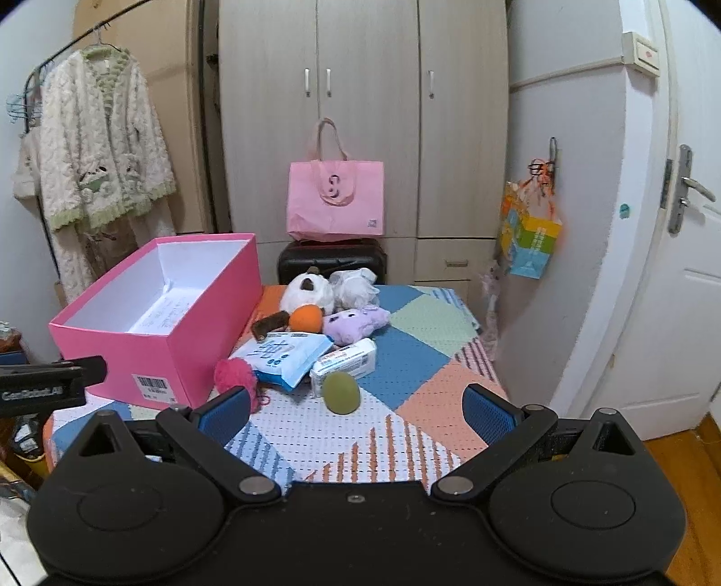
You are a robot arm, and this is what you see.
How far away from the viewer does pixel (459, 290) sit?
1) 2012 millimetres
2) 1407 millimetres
2
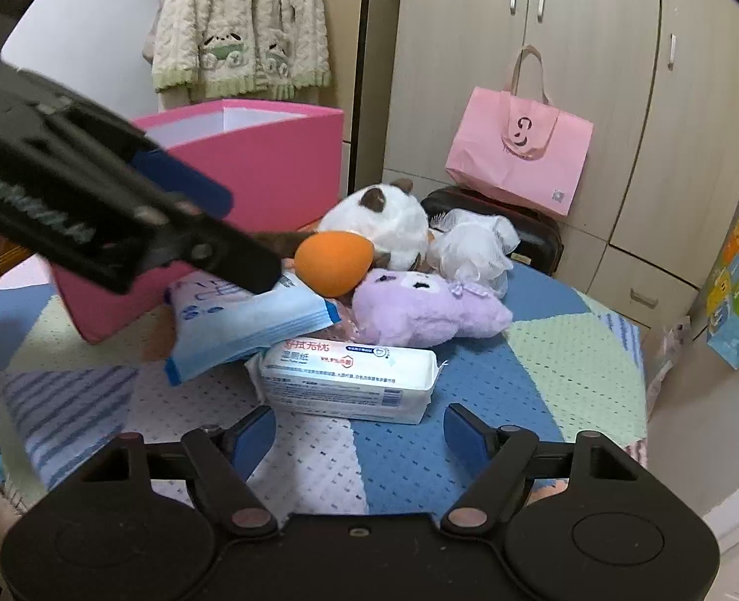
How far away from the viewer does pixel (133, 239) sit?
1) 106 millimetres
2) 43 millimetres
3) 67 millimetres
3
